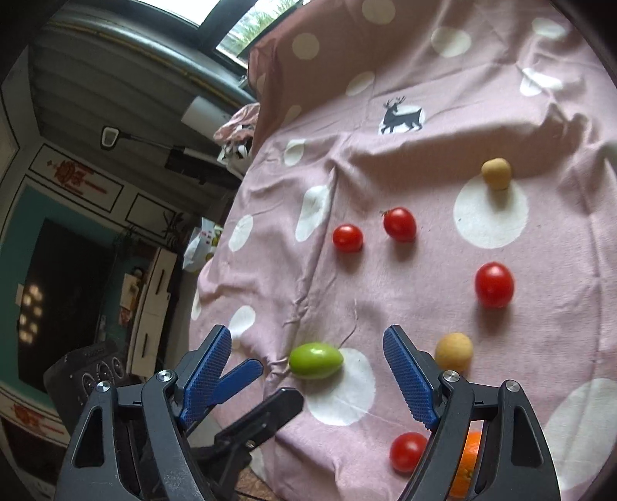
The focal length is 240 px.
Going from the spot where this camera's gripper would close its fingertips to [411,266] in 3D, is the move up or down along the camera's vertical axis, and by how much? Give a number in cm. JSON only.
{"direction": "up", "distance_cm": 3.5}

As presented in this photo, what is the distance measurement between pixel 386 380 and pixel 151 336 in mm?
2109

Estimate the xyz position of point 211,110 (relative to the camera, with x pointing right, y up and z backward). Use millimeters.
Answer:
(-442, 710, -865)

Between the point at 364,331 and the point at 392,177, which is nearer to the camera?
the point at 364,331

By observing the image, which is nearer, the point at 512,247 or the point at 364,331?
the point at 512,247

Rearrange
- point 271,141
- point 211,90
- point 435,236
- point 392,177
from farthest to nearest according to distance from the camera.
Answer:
point 211,90
point 271,141
point 392,177
point 435,236

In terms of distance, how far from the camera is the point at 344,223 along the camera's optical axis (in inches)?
9.41

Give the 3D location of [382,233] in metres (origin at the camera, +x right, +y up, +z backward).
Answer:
(0.070, 0.029, -0.212)

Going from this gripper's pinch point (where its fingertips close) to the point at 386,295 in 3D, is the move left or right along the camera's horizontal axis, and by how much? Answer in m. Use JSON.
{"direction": "right", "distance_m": 0.064}

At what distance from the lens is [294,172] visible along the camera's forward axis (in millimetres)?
347

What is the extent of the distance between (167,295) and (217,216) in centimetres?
81.7

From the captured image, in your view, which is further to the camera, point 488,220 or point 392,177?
point 392,177

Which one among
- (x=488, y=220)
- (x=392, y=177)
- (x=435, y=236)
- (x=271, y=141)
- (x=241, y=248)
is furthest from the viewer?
(x=271, y=141)

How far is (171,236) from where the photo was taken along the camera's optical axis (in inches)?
80.17

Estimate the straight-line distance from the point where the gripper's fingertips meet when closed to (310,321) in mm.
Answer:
85

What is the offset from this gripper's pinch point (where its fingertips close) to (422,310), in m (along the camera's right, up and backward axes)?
(0.084, 0.003, -0.031)

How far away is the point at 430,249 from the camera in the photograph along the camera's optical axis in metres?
0.173

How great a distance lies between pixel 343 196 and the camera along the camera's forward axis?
24.3cm

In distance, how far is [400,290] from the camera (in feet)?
0.590

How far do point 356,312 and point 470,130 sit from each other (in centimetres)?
19.0

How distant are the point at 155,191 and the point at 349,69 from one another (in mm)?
2199

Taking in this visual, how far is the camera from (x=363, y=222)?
23.2 cm

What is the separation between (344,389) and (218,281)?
0.295 metres

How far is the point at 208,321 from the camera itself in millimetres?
380

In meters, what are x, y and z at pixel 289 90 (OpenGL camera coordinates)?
(-0.043, 0.417, -0.457)

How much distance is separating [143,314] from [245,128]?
1.782m

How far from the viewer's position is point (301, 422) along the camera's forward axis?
16.8cm
